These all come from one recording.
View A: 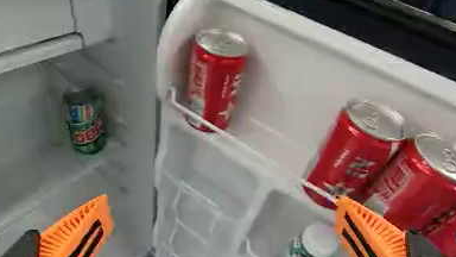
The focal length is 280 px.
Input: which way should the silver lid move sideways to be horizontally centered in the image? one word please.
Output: left
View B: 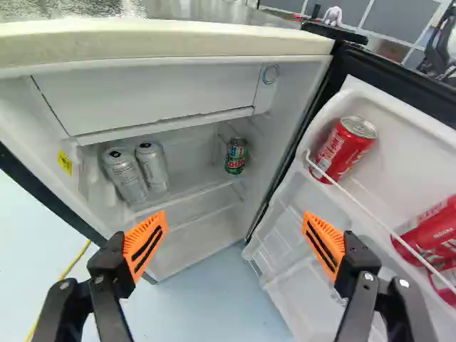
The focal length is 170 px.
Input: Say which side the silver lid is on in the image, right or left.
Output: right
